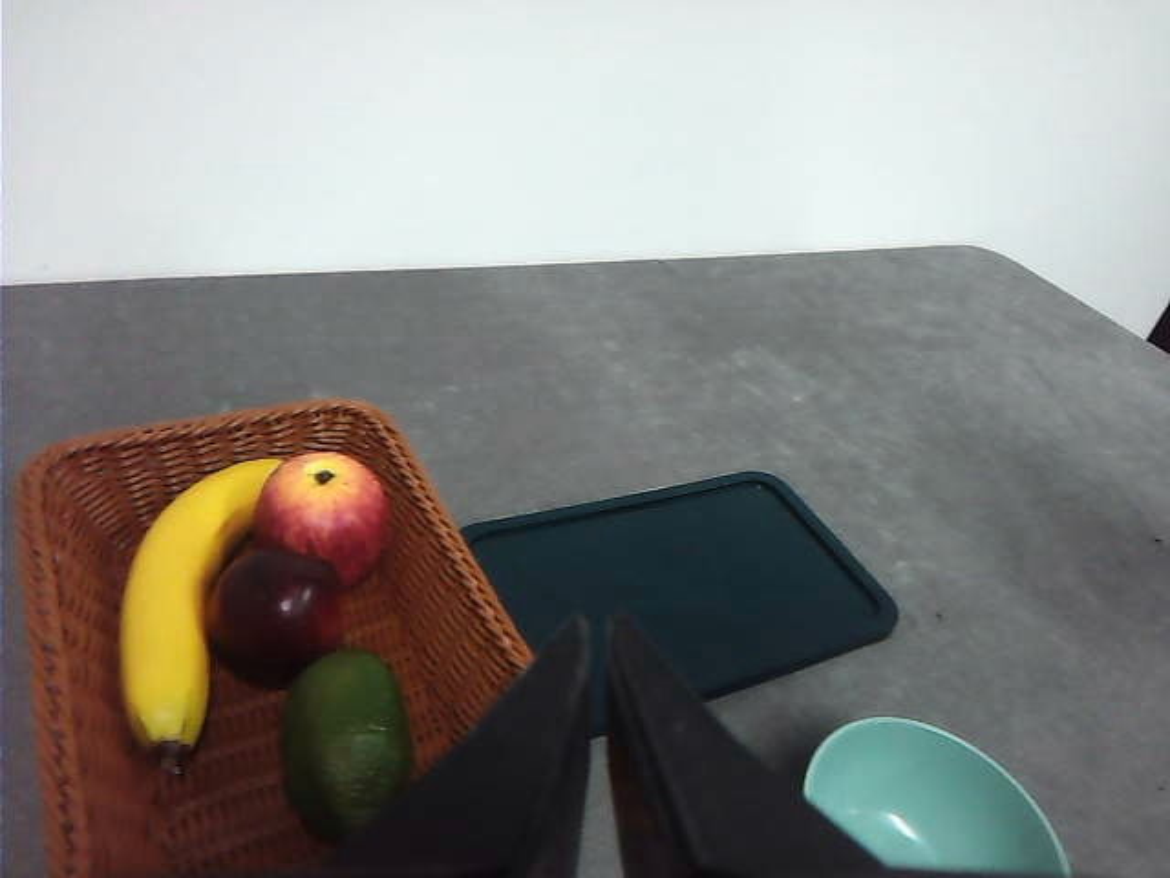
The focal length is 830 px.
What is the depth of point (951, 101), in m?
0.986
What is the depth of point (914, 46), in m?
0.915
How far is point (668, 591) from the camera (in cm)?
53.4
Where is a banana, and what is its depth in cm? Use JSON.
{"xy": [169, 615], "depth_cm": 39.2}
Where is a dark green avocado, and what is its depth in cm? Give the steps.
Position in the image: (346, 739)
Edge pixels: (283, 749), (412, 739)
Span in the image = sqrt((412 - 283)^2 + (749 - 739)^2) = 129 px
Real span: about 5.3 cm
Distance = focal length * real span / span in the image = 830 * 5.3 / 129 = 34.1 cm
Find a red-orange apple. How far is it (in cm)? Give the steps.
Position in the image: (324, 516)
Edge pixels: (265, 484), (388, 539)
Span in the image = sqrt((388 - 265)^2 + (539 - 484)^2) = 135 px
Real span: about 7.1 cm
Distance = focal length * real span / span in the image = 830 * 7.1 / 135 = 43.7 cm
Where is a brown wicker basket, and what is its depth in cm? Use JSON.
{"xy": [448, 595], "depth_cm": 43.5}
